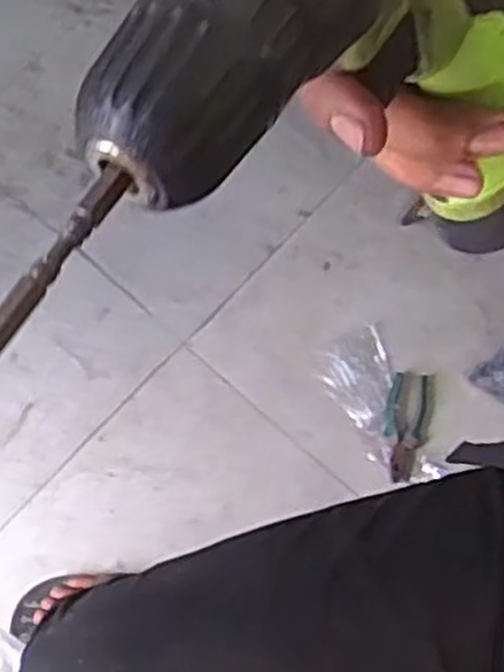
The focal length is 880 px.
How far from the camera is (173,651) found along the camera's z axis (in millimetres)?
557

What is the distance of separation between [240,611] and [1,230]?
0.91 meters

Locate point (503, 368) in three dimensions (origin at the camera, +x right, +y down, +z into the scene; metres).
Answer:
(0.327, 0.046, 1.189)

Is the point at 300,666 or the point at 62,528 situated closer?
the point at 300,666

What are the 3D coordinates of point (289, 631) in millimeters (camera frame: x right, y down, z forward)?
(25, 191, 559)

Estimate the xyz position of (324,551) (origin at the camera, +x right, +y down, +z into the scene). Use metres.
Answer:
(0.049, 0.146, 0.589)

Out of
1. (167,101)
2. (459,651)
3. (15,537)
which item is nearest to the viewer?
(167,101)

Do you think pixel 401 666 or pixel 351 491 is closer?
pixel 401 666

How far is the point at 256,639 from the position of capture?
559mm

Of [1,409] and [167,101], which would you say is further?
[1,409]

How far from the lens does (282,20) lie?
0.650 feet

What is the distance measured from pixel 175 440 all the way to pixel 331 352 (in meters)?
0.25

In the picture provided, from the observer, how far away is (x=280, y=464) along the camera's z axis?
1.20 m

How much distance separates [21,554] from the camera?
3.789 ft

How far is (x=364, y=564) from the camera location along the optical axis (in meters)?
0.57

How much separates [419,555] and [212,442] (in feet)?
2.15

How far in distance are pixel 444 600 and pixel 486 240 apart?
0.965ft

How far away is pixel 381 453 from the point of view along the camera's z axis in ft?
3.93

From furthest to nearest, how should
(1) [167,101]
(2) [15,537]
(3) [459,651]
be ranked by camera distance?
(2) [15,537], (3) [459,651], (1) [167,101]

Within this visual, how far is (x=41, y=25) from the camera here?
142.9 centimetres

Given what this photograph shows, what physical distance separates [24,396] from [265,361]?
0.35m

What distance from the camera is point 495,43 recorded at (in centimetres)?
28.3

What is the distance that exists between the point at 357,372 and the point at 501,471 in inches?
23.97
